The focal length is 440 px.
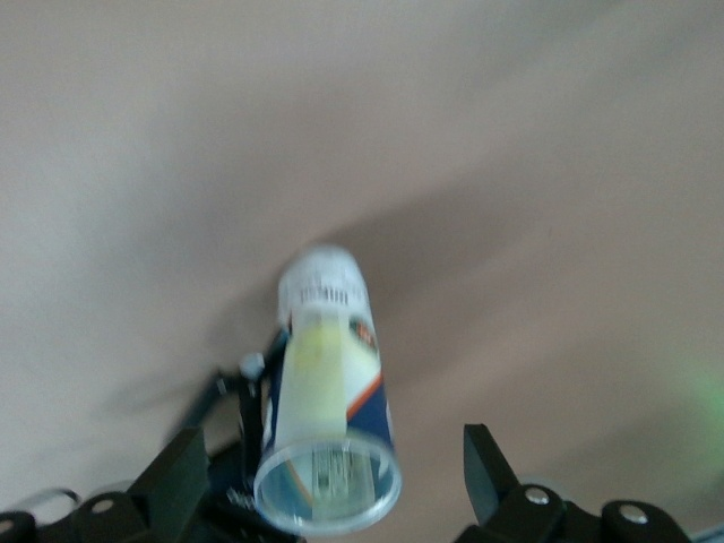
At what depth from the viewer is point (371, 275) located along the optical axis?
1.319 feet

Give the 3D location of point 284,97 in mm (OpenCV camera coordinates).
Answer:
(-59, -129, 322)

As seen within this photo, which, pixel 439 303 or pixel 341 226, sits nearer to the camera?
pixel 341 226

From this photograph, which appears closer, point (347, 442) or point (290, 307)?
point (347, 442)

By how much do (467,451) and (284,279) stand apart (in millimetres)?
249

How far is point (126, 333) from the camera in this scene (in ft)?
1.36

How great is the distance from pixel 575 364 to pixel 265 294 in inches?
13.31

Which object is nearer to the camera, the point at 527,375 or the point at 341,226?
the point at 341,226

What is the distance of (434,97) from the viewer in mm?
327

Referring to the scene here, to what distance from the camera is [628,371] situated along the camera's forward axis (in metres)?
0.48

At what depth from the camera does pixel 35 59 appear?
0.30 metres

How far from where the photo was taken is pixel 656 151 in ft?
1.17

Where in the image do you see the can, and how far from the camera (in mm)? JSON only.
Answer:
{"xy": [326, 396], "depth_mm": 229}

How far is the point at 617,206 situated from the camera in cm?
38.1

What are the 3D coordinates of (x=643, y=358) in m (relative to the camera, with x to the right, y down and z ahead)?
(0.305, 0.093, 0.475)

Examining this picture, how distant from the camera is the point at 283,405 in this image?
23.5cm

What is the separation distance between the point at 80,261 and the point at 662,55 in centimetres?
49.3

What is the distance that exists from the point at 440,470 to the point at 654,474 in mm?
294
